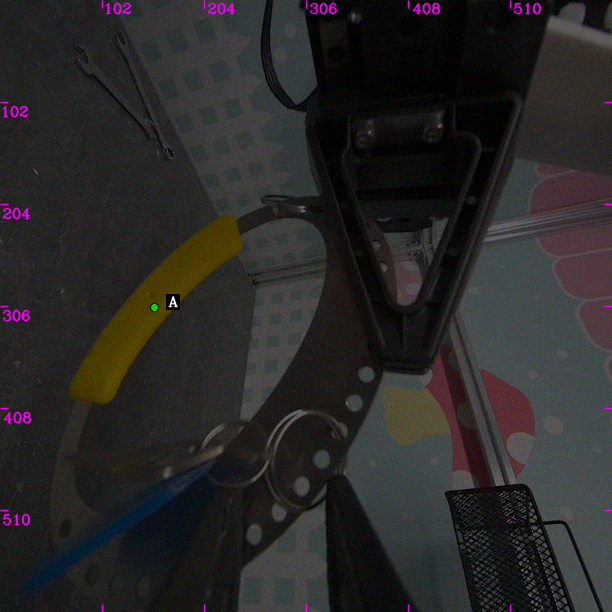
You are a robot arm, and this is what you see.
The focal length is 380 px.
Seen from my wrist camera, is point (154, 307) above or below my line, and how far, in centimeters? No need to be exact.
Up: 2 centimeters.
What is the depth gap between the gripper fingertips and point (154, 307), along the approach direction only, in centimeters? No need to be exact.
6 centimeters.
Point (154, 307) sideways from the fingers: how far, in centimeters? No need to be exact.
Left: 5 centimeters.
